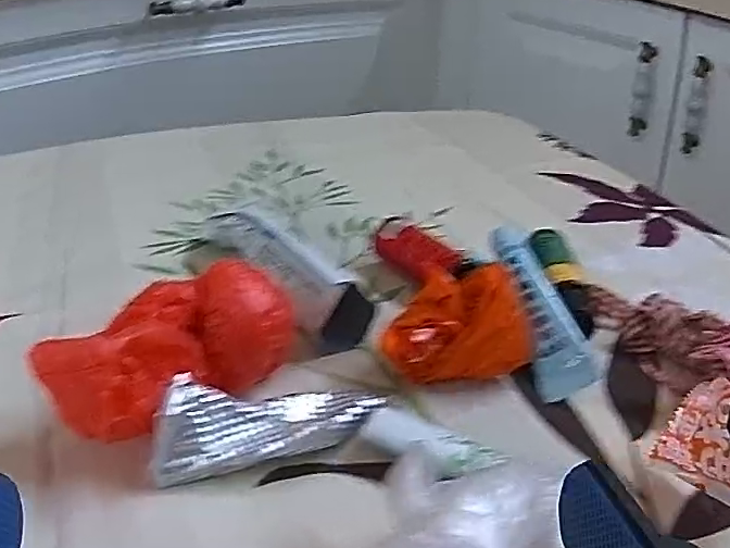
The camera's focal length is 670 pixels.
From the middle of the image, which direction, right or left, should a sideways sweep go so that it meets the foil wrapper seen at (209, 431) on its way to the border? Left
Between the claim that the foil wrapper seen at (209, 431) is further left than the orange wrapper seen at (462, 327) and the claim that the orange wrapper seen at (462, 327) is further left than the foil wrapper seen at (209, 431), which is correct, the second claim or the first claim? The first claim
